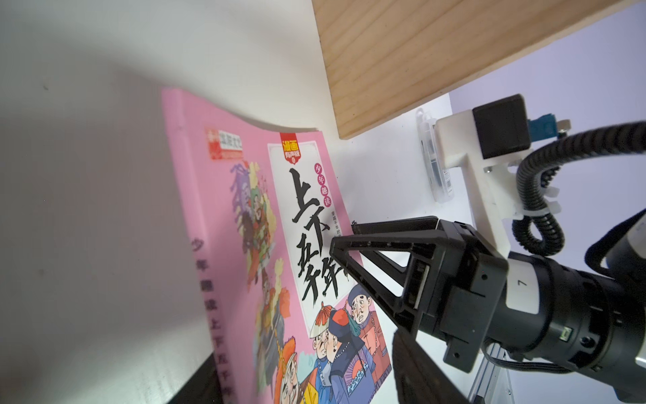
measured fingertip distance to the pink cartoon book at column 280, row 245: 7 cm
